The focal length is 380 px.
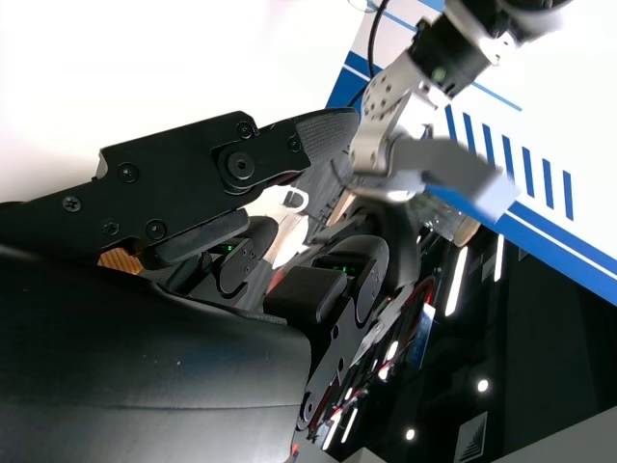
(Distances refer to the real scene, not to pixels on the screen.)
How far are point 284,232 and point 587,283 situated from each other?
1.184 meters

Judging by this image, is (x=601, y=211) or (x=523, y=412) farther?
(x=523, y=412)

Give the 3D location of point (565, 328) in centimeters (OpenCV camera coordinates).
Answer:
(214.7, 79.6, 317.6)

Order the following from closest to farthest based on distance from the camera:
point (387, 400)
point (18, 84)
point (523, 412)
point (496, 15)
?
point (18, 84), point (496, 15), point (523, 412), point (387, 400)

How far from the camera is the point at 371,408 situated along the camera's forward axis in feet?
16.162

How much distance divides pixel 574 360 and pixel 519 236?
229.8 centimetres

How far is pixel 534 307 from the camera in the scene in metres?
3.667

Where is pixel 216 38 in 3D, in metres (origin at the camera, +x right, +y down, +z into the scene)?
(-0.080, -0.165, 0.318)

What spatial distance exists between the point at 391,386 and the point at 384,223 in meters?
4.987

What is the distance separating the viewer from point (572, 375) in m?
2.815

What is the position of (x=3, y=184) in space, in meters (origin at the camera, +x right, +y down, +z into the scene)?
(-0.179, -0.029, 0.218)

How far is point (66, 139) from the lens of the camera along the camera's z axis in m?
0.239

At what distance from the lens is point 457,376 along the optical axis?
13.192ft

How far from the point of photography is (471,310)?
462.0 centimetres

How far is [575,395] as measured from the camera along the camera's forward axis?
8.840 ft

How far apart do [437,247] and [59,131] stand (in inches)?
233.92

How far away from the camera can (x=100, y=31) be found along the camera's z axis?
217mm

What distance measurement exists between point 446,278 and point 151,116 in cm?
566.1

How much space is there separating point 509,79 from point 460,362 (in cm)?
378.3

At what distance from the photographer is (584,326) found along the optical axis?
3015 mm

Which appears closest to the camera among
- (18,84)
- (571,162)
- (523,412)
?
(18,84)

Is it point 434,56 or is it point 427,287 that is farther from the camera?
point 427,287

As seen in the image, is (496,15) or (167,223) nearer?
(167,223)
